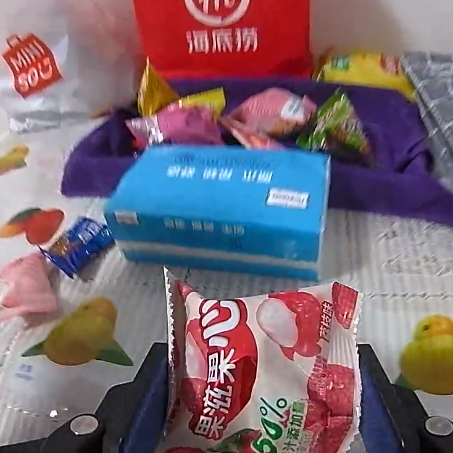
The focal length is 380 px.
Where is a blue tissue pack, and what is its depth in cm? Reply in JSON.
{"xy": [238, 210], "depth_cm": 24.2}
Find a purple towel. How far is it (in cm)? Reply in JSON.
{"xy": [399, 184], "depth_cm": 29.5}
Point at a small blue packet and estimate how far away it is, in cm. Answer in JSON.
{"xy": [87, 237], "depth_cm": 29.5}
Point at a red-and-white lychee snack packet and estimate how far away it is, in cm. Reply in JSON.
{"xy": [265, 371], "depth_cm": 9.9}
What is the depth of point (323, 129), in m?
0.35
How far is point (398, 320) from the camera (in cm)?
24.3
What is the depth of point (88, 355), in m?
0.23
